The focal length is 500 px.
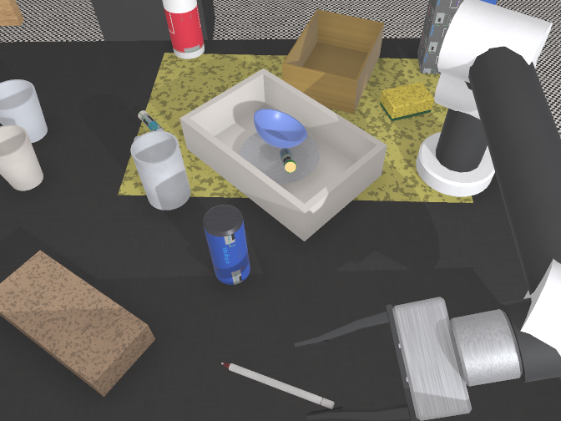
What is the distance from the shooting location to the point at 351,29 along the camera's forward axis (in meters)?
1.079

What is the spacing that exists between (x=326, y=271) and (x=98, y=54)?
737 millimetres

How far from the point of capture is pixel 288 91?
0.922m

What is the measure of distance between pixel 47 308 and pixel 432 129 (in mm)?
722

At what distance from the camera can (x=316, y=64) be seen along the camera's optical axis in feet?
3.551

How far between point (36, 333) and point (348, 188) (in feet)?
1.609

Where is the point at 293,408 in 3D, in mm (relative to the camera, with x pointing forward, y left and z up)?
(639, -17, -253)

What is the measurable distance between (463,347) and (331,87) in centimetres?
61.2

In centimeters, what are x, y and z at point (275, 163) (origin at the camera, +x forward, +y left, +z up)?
(89.7, 0.9, 8.5)

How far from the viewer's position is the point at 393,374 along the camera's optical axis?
0.660 m

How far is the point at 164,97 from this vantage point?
102.9 cm

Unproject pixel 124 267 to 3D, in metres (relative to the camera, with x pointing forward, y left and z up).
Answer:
(0.779, 0.238, -0.088)

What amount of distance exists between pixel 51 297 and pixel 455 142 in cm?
64.5

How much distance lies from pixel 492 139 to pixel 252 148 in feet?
1.472

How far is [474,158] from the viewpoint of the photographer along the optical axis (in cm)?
80.9

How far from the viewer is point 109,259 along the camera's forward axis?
2.589 feet

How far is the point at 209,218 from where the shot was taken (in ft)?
2.177

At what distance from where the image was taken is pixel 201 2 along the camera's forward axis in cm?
212.7
